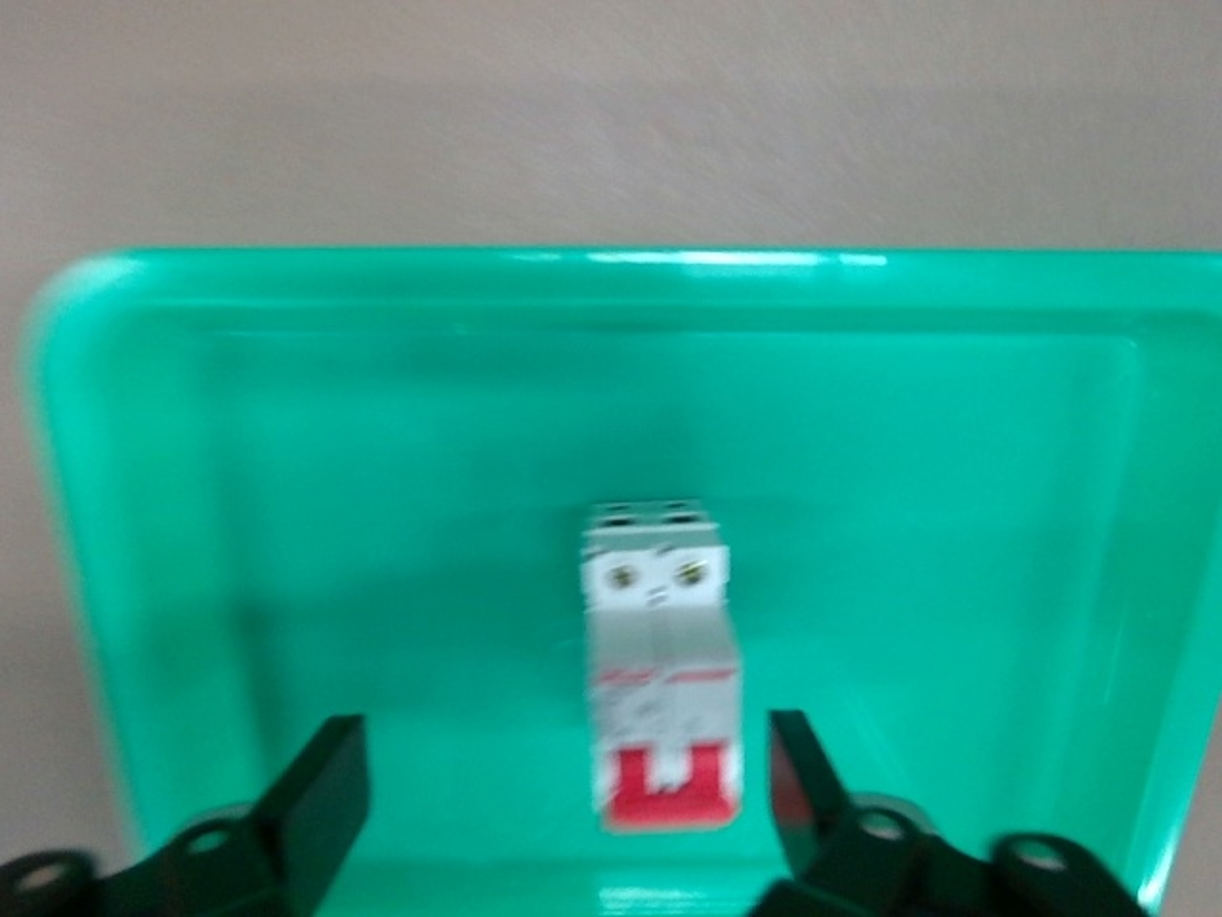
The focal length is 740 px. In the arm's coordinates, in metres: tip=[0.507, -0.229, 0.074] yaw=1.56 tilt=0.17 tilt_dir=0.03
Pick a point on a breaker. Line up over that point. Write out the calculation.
Breaker: at (659, 660)
Going straight down, the gripper lands at: (577, 579)
Offset right in the image ≈ 0.022 m
Offset up in the image ≈ 0.009 m, after correcting for the viewing angle (in raw pixels, the point is below the landing spot)
Image right, in the arm's axes = (cos(yaw), sin(yaw)) = (cos(1.56), sin(1.56)) = (0.011, 1.000)
Image up, in the arm's axes = (-sin(yaw), cos(yaw)) = (-1.000, 0.011)
Move = offset right × image right + offset up × image up = 0.022 × (0.011, 1.000) + 0.009 × (-1.000, 0.011) = (-0.009, 0.022) m
Target = tip + move = (0.507, -0.229) + (-0.009, 0.022) = (0.498, -0.207) m
Length of the move = √((-0.009)² + 0.022²) = 0.024 m
Lined up already (within 0.02 m)? 0.024 ≥ 0.02, so no
